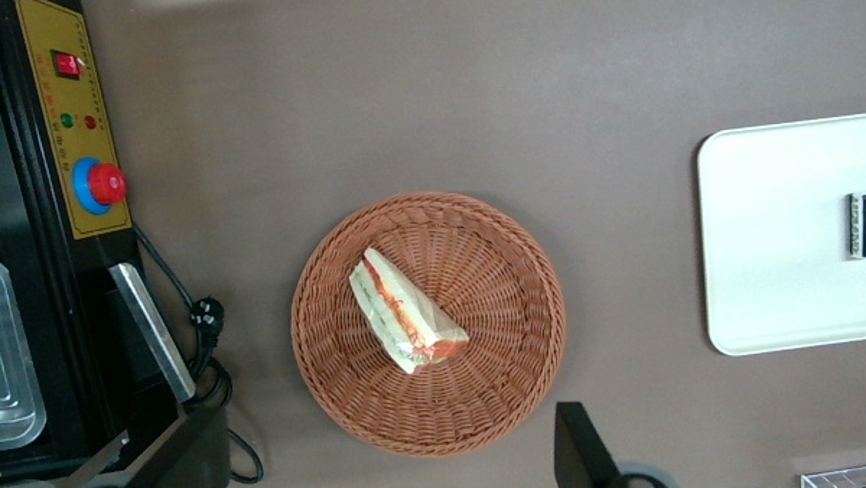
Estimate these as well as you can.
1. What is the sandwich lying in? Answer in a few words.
A round brown woven basket
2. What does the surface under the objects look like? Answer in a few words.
A plain grey surface
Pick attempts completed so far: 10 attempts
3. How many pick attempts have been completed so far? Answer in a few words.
10 attempts
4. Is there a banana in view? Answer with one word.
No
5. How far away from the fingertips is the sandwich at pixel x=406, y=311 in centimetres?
38.6 cm.
